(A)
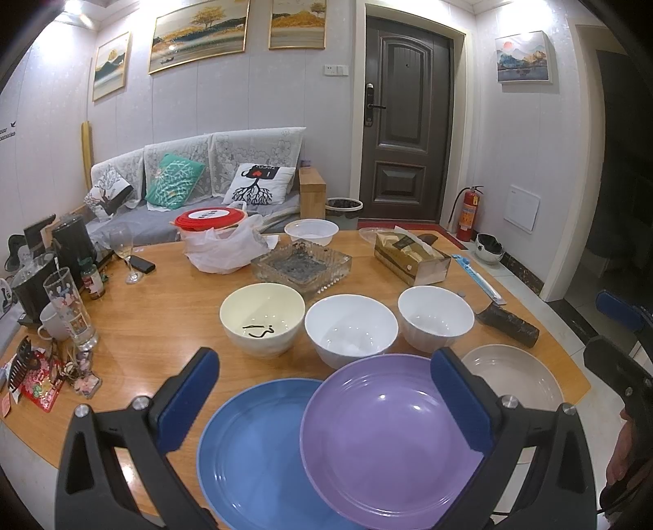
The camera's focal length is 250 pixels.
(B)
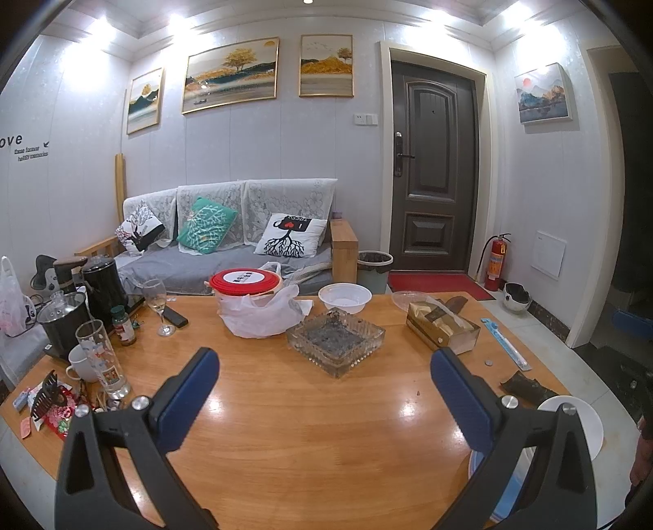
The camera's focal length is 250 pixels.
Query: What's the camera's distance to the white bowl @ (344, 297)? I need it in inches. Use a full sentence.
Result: The distance between the camera and the white bowl @ (344, 297) comes out to 28.3 in.
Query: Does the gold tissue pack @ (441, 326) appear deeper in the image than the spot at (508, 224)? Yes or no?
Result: No.
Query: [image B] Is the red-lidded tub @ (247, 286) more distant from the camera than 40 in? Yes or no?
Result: No.
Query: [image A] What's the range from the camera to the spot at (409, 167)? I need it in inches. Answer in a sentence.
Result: In camera coordinates, the spot at (409, 167) has a depth of 79.0 in.
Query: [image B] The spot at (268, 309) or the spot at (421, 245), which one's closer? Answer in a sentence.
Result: Out of the spot at (421, 245) and the spot at (268, 309), closest to the camera is the spot at (268, 309).
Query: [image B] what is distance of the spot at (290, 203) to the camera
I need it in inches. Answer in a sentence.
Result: Along the camera's viewing axis, the spot at (290, 203) is 65.3 in out.
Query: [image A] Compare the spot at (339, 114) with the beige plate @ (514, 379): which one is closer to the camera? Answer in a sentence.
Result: Between the spot at (339, 114) and the beige plate @ (514, 379), the one that comes first in depth is the beige plate @ (514, 379).
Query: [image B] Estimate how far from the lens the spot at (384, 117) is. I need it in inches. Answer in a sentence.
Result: In camera coordinates, the spot at (384, 117) has a depth of 61.1 in.
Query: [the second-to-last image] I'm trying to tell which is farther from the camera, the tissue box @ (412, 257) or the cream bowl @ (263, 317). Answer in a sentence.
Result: Depth comparison of the tissue box @ (412, 257) and the cream bowl @ (263, 317): the farther is the tissue box.
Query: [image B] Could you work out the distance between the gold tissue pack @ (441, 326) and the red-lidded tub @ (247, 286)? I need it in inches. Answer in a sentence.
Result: The 3D distance between the gold tissue pack @ (441, 326) and the red-lidded tub @ (247, 286) comes to 16.6 in.
